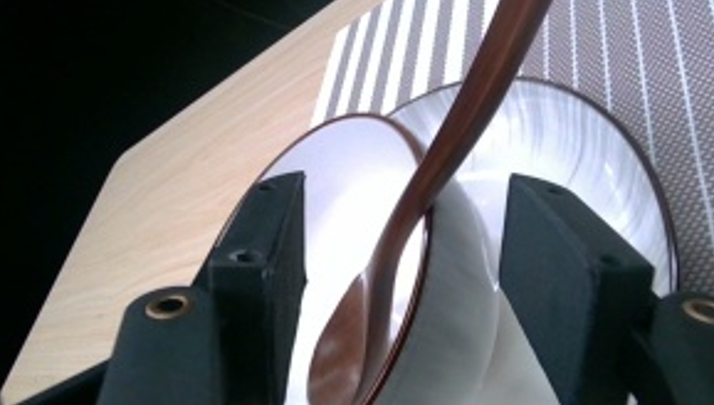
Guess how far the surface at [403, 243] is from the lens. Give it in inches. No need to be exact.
5 inches
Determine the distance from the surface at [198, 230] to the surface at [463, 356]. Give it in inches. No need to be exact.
13 inches
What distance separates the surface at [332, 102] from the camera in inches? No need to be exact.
14 inches
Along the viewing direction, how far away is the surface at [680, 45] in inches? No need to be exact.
8 inches
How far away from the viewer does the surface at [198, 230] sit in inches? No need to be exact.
17 inches
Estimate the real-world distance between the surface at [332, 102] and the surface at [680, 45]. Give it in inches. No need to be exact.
9 inches
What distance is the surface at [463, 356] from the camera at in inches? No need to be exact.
5 inches
